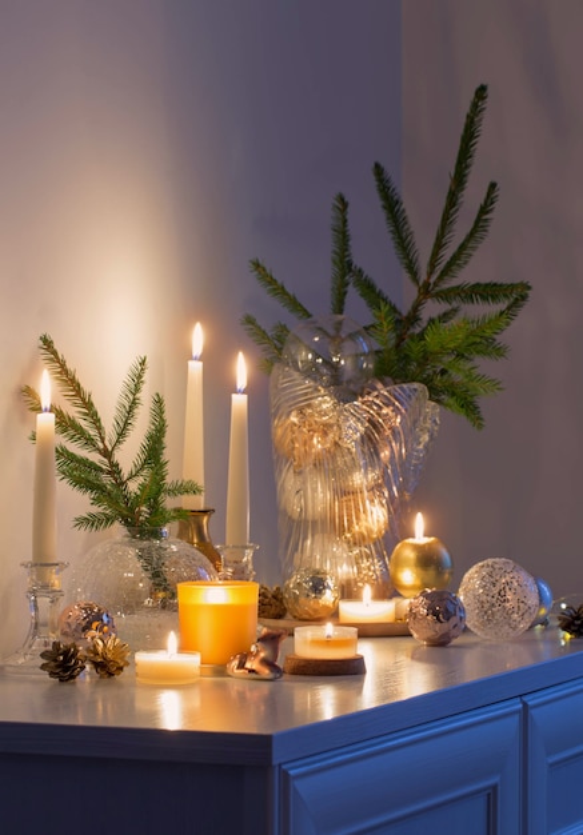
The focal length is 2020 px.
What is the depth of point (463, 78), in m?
2.937
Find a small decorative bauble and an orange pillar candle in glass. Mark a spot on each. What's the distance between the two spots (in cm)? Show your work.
Small decorative bauble: at (499, 598), depth ~ 209.6 cm
Orange pillar candle in glass: at (218, 618), depth ~ 193.2 cm
Difference in the image plane ~ 28.6 cm
Depth difference = 209.6 - 193.2 = 16.4 cm
Distance = sqrt(difference in the image plane**2 + depth difference**2) = sqrt(28.6**2 + 16.4**2) = 33.0 cm
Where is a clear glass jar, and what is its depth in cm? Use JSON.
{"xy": [139, 582], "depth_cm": 199.8}
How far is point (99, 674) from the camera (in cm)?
187.1
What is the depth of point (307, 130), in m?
2.716
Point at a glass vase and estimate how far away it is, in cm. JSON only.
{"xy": [342, 463], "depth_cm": 226.4}
